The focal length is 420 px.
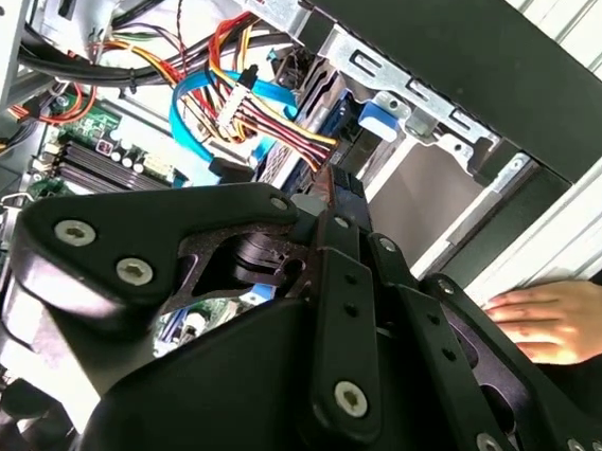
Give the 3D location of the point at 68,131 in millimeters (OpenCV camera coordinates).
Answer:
(-179, -72, 324)

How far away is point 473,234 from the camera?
0.191 m

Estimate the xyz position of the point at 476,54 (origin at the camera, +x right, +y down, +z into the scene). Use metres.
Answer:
(0.063, -0.062, 0.148)

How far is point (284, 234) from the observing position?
11.8 centimetres

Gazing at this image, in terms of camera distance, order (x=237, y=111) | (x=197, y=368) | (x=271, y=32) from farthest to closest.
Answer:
(x=271, y=32) → (x=237, y=111) → (x=197, y=368)

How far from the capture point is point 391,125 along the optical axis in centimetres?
17.5

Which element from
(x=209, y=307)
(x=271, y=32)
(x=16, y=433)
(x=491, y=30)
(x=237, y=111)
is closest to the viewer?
(x=491, y=30)

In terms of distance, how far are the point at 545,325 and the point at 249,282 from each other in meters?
0.393

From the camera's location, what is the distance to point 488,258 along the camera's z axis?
196mm

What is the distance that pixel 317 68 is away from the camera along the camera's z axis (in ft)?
0.853

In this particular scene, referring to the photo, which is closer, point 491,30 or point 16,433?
point 491,30

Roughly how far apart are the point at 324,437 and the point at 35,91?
11.41 inches

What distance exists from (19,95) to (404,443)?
11.12 inches

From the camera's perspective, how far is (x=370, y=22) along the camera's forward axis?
0.467 ft

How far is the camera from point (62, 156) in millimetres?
328

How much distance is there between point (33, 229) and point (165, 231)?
0.022 meters

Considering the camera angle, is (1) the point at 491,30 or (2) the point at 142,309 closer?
(2) the point at 142,309

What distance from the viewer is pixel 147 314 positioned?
0.069 metres

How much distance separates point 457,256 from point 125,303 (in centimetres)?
16.4

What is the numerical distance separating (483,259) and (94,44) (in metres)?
0.250

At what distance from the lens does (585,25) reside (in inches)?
11.89

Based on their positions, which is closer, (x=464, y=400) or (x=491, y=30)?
(x=464, y=400)

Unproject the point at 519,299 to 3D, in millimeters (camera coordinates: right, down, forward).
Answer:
(223, 75, 419)
